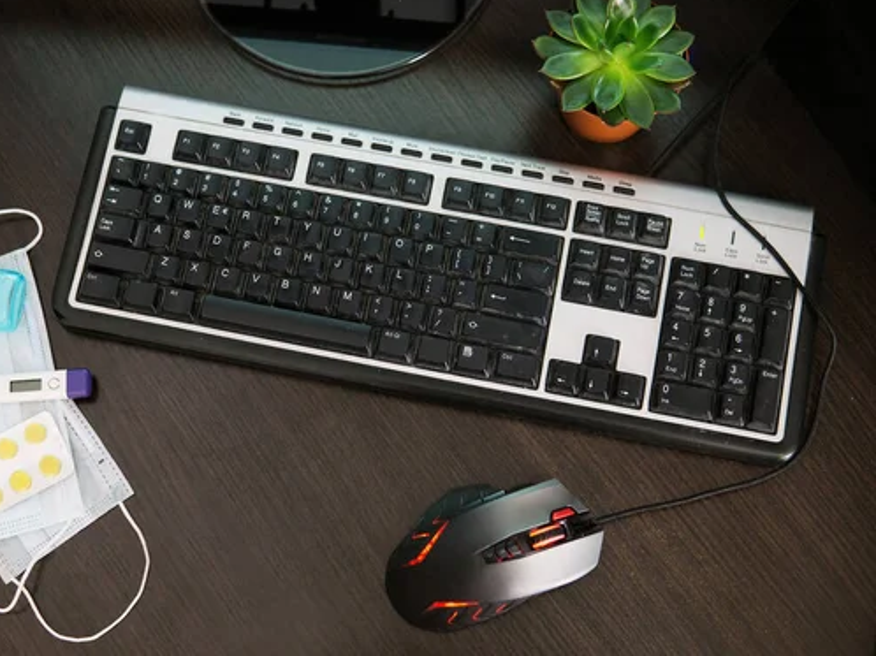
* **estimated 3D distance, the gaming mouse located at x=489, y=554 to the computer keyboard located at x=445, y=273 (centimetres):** 16.9
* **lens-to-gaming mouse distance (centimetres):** 89.0
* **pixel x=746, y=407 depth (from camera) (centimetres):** 90.8
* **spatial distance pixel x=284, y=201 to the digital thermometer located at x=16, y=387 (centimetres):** 19.7
